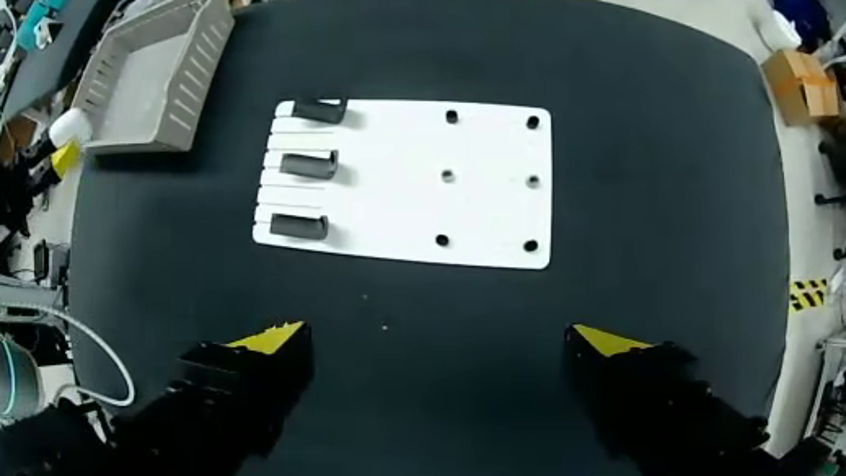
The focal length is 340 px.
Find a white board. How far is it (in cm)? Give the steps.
Pixel: (419, 180)
Edge pixels: (400, 259), (411, 101)
Size in pixels = sqrt((411 - 400)^2 + (259 - 101)^2) = 158 px
Physical size ≈ 15.8 cm
Depth = focal length * physical size / size in pixels = 340 * 15.8 / 158 = 34.0 cm
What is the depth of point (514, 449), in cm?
27.6
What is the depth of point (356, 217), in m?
0.323
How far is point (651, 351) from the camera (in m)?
0.087
